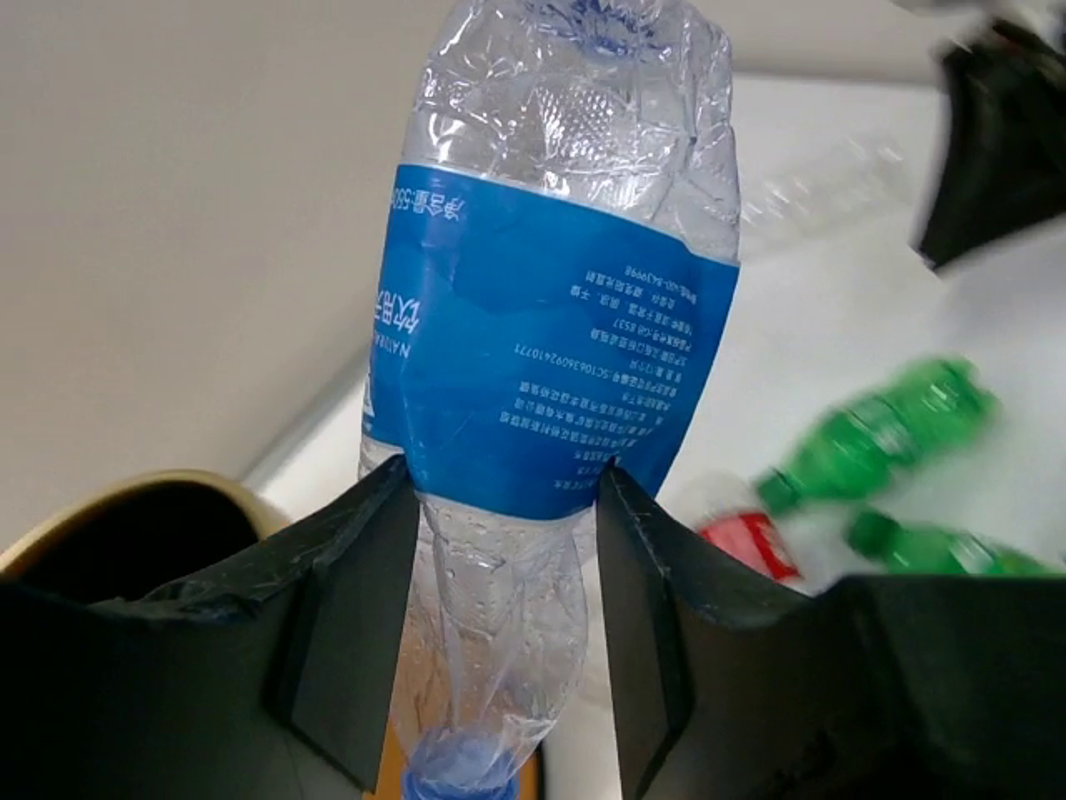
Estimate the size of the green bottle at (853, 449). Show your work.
True size ≈ 15.7 cm
Opposite edges: (761, 499), (976, 384)
Apparent size = √((976 − 761)² + (499 − 384)²) = 244 px
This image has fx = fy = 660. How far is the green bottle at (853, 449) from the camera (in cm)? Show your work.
Depth = focal length × true size ÷ apparent size = 660 × 15.7 ÷ 244 = 42.5 cm
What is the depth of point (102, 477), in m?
0.614
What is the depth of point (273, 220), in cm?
63.7
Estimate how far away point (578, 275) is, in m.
0.120
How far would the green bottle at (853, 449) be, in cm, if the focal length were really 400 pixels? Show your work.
Depth = focal length × true size ÷ apparent size = 400 × 15.7 ÷ 244 = 25.7 cm
